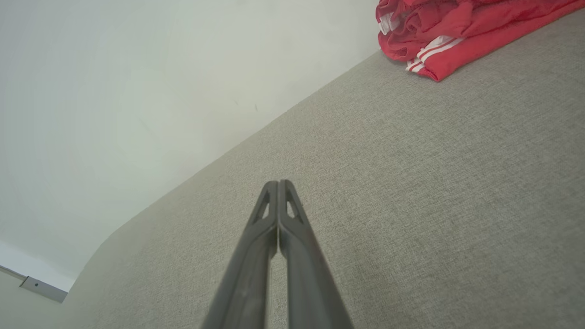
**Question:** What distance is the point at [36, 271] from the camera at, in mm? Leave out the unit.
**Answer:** 856

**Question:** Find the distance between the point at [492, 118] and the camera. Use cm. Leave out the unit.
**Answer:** 18.9

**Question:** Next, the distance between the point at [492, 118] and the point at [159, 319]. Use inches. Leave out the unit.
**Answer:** 13.5

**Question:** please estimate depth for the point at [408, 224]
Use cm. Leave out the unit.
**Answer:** 16.3

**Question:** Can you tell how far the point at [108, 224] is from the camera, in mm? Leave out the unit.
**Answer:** 766

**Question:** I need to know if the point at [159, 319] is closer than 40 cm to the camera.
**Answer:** yes

